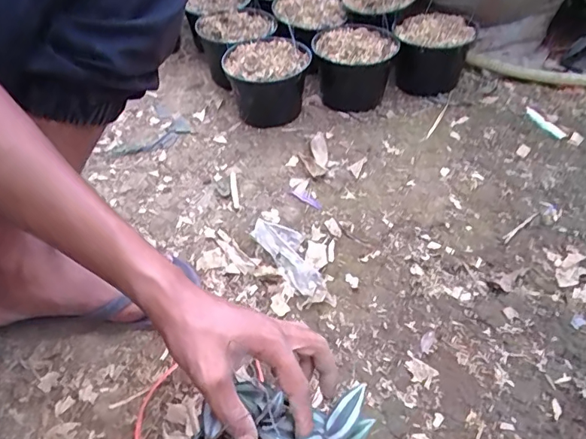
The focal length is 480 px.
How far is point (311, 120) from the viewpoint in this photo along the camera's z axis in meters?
0.84

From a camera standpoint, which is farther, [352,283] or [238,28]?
[238,28]

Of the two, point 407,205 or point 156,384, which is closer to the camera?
point 156,384

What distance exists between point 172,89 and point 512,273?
0.69 meters

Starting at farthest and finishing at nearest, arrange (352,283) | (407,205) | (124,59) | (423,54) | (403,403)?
1. (423,54)
2. (407,205)
3. (352,283)
4. (403,403)
5. (124,59)

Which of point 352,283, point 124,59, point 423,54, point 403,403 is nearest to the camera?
point 124,59

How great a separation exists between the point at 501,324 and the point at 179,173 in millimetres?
510

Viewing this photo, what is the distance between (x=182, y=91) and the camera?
93.0 cm

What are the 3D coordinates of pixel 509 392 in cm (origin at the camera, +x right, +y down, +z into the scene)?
(23.2, 18.5, 51.6)

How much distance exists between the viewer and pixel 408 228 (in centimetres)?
68.2

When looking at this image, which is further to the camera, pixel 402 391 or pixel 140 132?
pixel 140 132

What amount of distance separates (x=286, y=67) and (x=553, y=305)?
0.52 meters

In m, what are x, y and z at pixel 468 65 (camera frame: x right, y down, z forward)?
(0.343, -0.301, 0.942)

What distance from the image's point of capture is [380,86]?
0.82 meters

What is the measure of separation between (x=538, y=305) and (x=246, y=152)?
48.5cm

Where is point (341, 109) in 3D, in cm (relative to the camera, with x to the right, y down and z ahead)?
(8.8, -19.8, 86.4)

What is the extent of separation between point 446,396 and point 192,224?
397 millimetres

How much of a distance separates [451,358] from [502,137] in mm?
412

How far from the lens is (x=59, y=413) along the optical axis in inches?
20.25

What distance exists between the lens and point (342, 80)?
847 millimetres

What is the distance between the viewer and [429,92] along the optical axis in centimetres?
87.8

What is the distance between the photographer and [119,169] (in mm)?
776

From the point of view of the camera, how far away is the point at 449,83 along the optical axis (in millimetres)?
853
